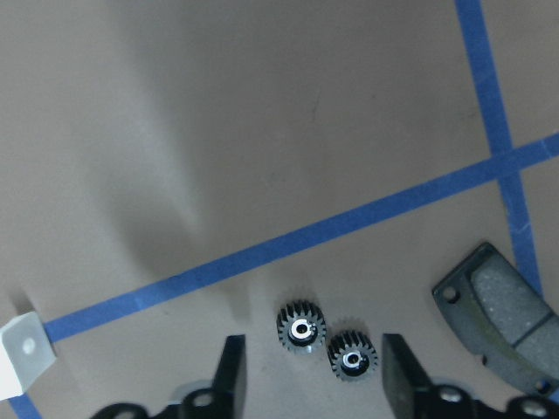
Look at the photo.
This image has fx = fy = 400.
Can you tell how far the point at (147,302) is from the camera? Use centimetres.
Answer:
17.7 centimetres
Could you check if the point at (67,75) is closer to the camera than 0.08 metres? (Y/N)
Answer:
N
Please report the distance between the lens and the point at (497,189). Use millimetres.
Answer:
177 millimetres
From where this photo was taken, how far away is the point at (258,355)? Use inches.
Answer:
7.4 inches
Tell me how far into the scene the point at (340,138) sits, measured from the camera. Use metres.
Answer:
0.167 metres
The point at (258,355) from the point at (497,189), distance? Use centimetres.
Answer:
13.0 centimetres
